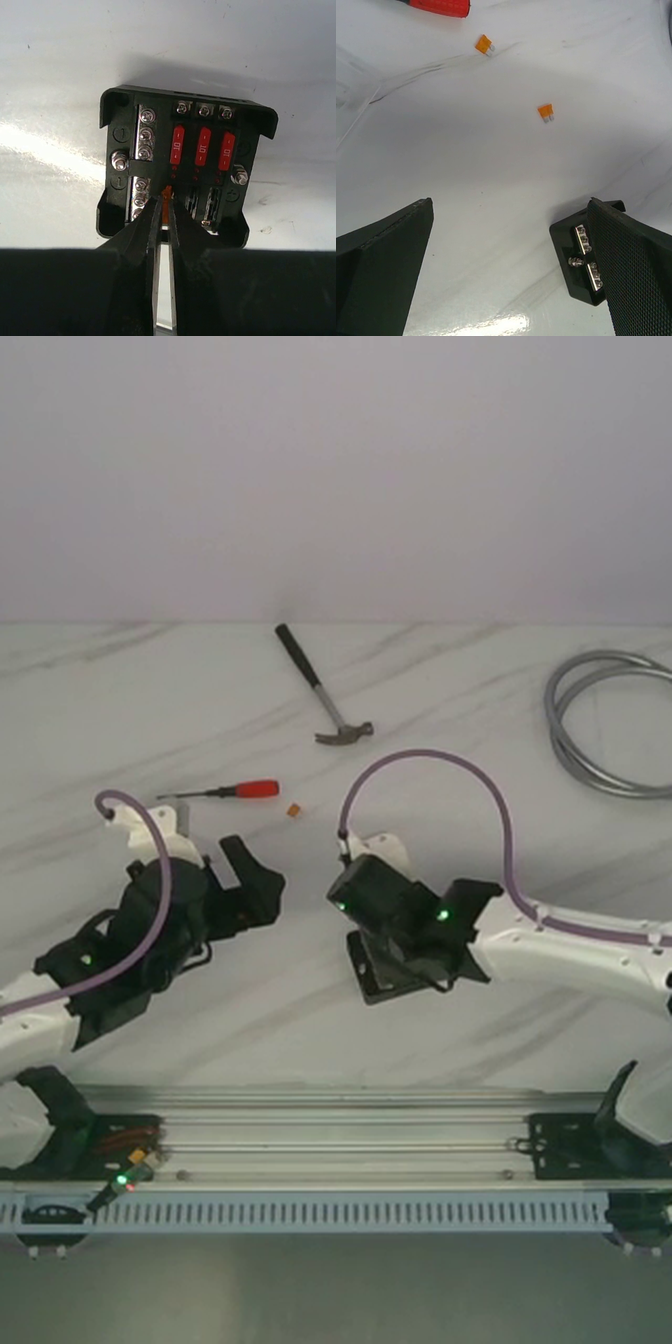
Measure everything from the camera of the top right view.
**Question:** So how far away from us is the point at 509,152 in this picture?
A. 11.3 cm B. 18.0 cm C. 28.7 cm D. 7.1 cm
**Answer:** C

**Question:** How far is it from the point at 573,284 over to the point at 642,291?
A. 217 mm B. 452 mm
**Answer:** A

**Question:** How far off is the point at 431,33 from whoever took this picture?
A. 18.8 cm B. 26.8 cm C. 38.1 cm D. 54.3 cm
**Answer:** B

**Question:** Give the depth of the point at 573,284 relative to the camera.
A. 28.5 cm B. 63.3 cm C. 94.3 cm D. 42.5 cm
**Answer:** A

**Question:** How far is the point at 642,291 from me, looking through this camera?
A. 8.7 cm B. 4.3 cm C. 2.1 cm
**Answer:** A

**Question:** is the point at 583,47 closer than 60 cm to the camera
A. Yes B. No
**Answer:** A

